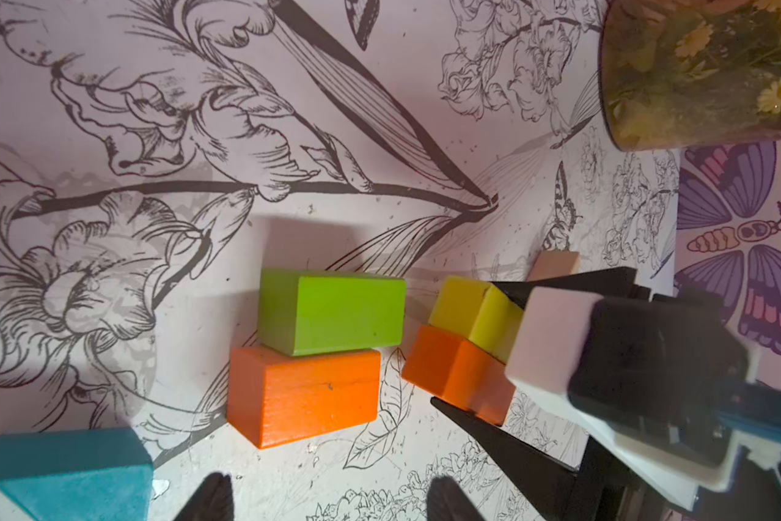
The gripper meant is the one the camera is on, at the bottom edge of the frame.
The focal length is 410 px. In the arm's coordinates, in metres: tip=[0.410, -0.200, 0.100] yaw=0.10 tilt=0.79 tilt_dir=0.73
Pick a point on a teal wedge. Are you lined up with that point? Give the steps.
Teal wedge: at (77, 491)
Going straight down, the gripper lands at: (194, 395)
Gap right in the picture ≈ -0.044 m
Gap up in the picture ≈ -0.009 m
Picture right, in the arm's axes = (cos(yaw), sin(yaw)) = (cos(0.10), sin(0.10)) = (0.995, 0.100)
Picture up, in the arm's axes = (-sin(yaw), cos(yaw)) = (-0.100, 0.995)
Move = gap right × picture right + gap up × picture up = -0.044 × (0.995, 0.100) + (-0.009) × (-0.100, 0.995) = (-0.043, -0.013) m
Target = tip + move = (0.410, -0.200) + (-0.043, -0.013) = (0.367, -0.213) m
Length of the move = √((-0.043)² + (-0.013)²) = 0.045 m
Lined up (within 0.02 m)? 0.045 ≥ 0.02, so no
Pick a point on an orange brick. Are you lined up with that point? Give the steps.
Orange brick: at (302, 395)
Going straight down, the gripper lands at: (194, 395)
Gap right in the picture ≈ 0.030 m
Gap up in the picture ≈ 0.001 m
Picture right, in the arm's axes = (cos(yaw), sin(yaw)) = (cos(0.10), sin(0.10)) = (0.995, 0.100)
Picture up, in the arm's axes = (-sin(yaw), cos(yaw)) = (-0.100, 0.995)
Move = gap right × picture right + gap up × picture up = 0.030 × (0.995, 0.100) + 0.001 × (-0.100, 0.995) = (0.030, 0.004) m
Target = tip + move = (0.410, -0.200) + (0.030, 0.004) = (0.440, -0.196) m
Length of the move = √(0.030² + 0.004²) = 0.030 m
Lined up (within 0.02 m)? 0.030 ≥ 0.02, so no
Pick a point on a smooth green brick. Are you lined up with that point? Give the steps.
Smooth green brick: at (331, 310)
Going straight down, the gripper lands at: (194, 395)
Gap right in the picture ≈ 0.044 m
Gap up in the picture ≈ 0.032 m
Picture right, in the arm's axes = (cos(yaw), sin(yaw)) = (cos(0.10), sin(0.10)) = (0.995, 0.100)
Picture up, in the arm's axes = (-sin(yaw), cos(yaw)) = (-0.100, 0.995)
Move = gap right × picture right + gap up × picture up = 0.044 × (0.995, 0.100) + 0.032 × (-0.100, 0.995) = (0.041, 0.036) m
Target = tip + move = (0.410, -0.200) + (0.041, 0.036) = (0.451, -0.164) m
Length of the move = √(0.041² + 0.036²) = 0.055 m
Lined up (within 0.02 m)? 0.055 ≥ 0.02, so no
